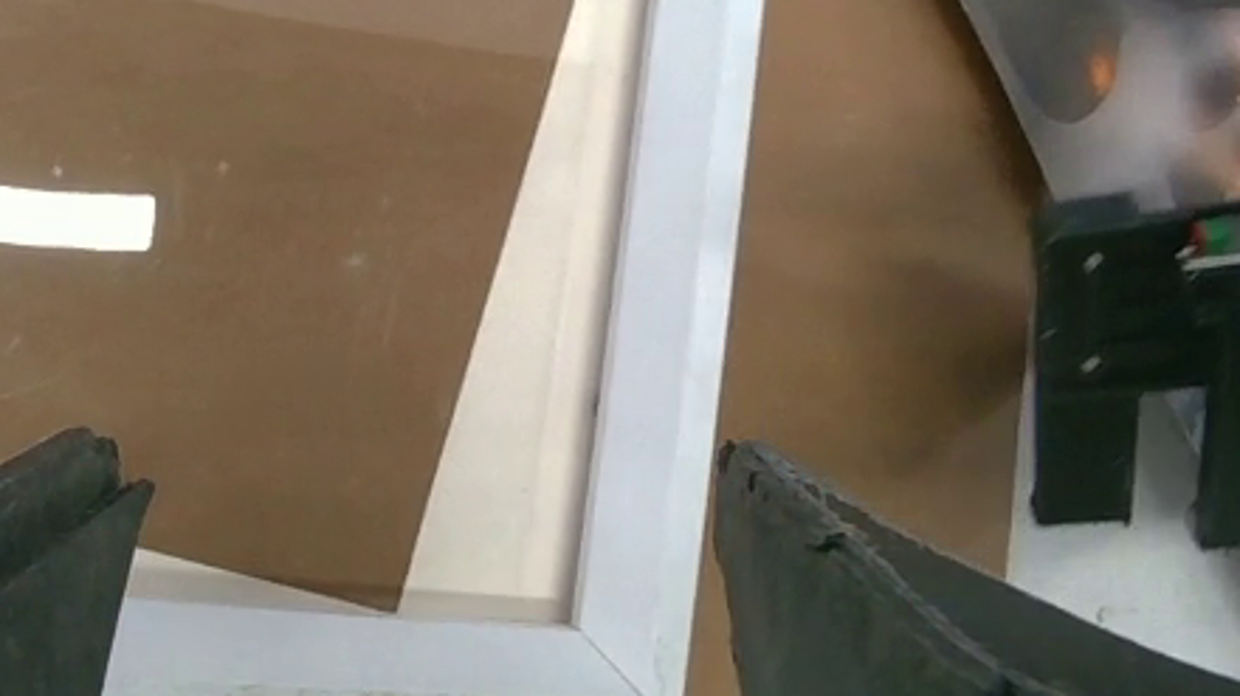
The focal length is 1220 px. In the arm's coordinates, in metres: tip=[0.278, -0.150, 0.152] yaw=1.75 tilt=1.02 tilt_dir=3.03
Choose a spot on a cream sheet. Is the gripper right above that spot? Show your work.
Cream sheet: at (539, 362)
Going straight down, the gripper lands at: (175, 433)
Error right in the picture ≈ 0.092 m
Error up in the picture ≈ 0.018 m
Picture right, in the arm's axes = (cos(yaw), sin(yaw)) = (cos(1.75), sin(1.75)) = (-0.178, 0.984)
Picture up, in the arm's axes = (-sin(yaw), cos(yaw)) = (-0.984, -0.178)
Move = error right · picture right + error up · picture up = 0.092 · (-0.178, 0.984) + 0.018 · (-0.984, -0.178) = (-0.034, 0.087) m
Target = tip + move = (0.278, -0.150) + (-0.034, 0.087) = (0.244, -0.063) m
Distance to move = √((-0.034)² + 0.087²) = 0.093 m
Lined up (within 0.02 m)? 0.093 ≥ 0.02, so no
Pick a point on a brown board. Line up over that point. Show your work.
Brown board: at (57, 52)
Going straight down, the gripper lands at: (175, 433)
Error right in the picture ≈ -0.028 m
Error up in the picture ≈ 0.084 m
Picture right, in the arm's axes = (cos(yaw), sin(yaw)) = (cos(1.75), sin(1.75)) = (-0.178, 0.984)
Picture up, in the arm's axes = (-sin(yaw), cos(yaw)) = (-0.984, -0.178)
Move = error right · picture right + error up · picture up = -0.028 · (-0.178, 0.984) + 0.084 · (-0.984, -0.178) = (-0.078, -0.043) m
Target = tip + move = (0.278, -0.150) + (-0.078, -0.043) = (0.200, -0.193) m
Distance to move = √((-0.078)² + (-0.043)²) = 0.089 m
Lined up before moving (within 0.02 m)? 0.089 ≥ 0.02, so no
